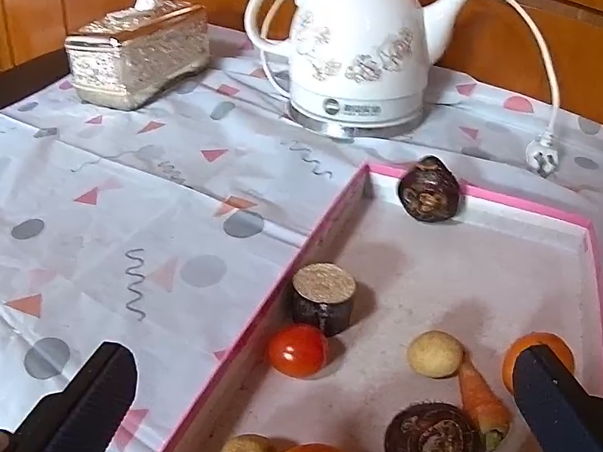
How long would a straight line from the small red tomato at (296, 351) to the patterned cloth at (59, 225) be?
[A] 92 centimeters
[B] 47 centimeters
[C] 24 centimeters
[D] 12 centimeters
C
Across, is the small red tomato at (296, 351) bigger than 5 centimeters?
[A] Yes
[B] No
B
Between the patterned cloth at (59, 225) and the small red tomato at (296, 351), which is further from where the shot was taken?
[A] the small red tomato
[B] the patterned cloth
B
Quick one: depth of the white kettle at (362, 45)?
[A] 23 centimeters
[B] 118 centimeters
[C] 69 centimeters
[D] 40 centimeters
D
